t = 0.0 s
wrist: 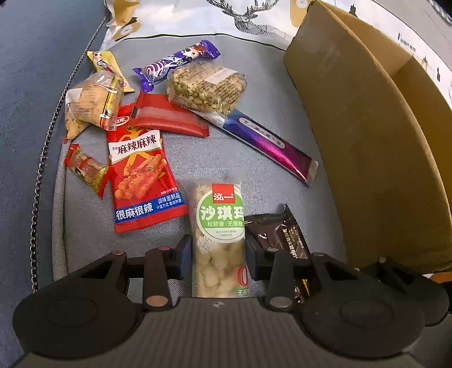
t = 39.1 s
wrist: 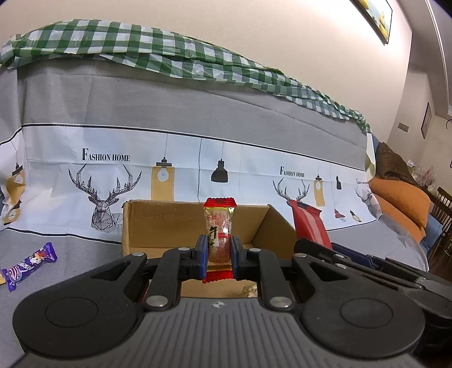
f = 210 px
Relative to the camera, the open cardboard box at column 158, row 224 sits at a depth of 33.5 centimetres.
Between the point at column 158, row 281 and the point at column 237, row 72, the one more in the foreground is the point at column 158, row 281.
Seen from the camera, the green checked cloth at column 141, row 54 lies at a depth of 40.4 centimetres.
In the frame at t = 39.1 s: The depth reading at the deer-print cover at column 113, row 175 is 48.1 centimetres.
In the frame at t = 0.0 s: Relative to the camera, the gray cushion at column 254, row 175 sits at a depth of 20.8 centimetres.
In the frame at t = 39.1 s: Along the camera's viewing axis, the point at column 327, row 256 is 13.6 centimetres out.
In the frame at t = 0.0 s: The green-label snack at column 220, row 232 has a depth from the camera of 14.0 centimetres.
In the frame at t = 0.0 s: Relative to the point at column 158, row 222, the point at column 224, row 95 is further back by 2.9 centimetres.
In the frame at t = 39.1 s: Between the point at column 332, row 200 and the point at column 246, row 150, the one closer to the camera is the point at column 246, row 150.
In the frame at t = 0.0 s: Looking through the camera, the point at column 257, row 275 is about 10.1 centimetres away.
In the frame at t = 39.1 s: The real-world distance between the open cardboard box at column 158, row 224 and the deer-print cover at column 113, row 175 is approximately 23.9 centimetres.
